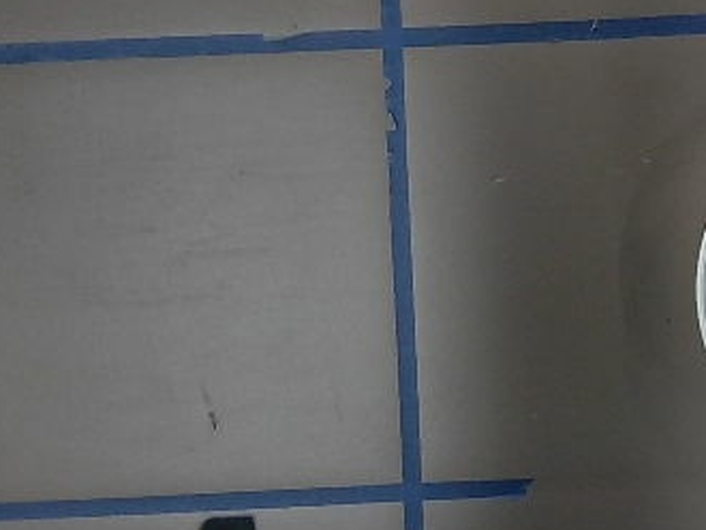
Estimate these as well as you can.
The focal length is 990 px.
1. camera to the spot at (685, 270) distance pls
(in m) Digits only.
0.499
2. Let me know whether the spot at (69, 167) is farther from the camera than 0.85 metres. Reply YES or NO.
NO
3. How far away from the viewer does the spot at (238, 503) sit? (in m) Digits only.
0.552
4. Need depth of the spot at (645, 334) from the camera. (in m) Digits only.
0.509
